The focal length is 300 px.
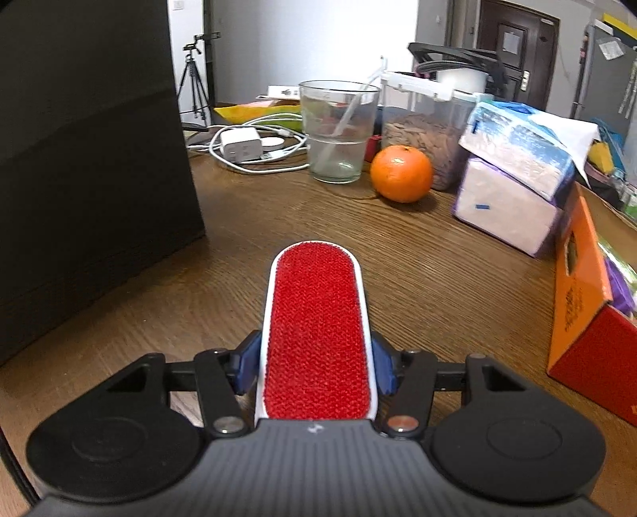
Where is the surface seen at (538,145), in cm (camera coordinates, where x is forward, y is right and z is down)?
(18.9, 19.1, -10.4)

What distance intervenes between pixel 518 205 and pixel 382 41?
8.507ft

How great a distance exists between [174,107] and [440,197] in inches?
11.13

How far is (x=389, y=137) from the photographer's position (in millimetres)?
334

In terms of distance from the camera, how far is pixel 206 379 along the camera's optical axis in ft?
0.262

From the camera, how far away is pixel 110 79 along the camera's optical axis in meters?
0.126

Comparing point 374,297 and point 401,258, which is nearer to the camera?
point 374,297

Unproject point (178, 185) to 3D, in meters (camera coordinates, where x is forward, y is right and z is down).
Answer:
(0.206, -0.107, -0.062)

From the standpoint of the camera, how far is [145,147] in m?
0.171

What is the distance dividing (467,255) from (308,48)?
3.080 m

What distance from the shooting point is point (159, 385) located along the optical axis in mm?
72

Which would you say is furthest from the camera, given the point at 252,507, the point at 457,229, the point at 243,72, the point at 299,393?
the point at 243,72

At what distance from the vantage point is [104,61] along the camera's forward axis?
0.381ft

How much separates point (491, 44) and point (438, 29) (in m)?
1.633

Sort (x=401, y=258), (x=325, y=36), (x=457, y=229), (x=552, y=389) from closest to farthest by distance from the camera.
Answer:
(x=552, y=389), (x=401, y=258), (x=457, y=229), (x=325, y=36)

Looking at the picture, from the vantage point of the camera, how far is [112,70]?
124 mm

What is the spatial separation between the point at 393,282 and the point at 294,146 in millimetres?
272

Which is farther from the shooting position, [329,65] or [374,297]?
[329,65]

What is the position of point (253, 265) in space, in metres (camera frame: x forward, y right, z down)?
(0.224, -0.049, 0.000)

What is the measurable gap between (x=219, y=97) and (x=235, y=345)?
442.5 centimetres

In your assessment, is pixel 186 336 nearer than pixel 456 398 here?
No

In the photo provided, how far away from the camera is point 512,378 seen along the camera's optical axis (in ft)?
0.243

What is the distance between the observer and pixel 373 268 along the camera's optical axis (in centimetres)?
22.6
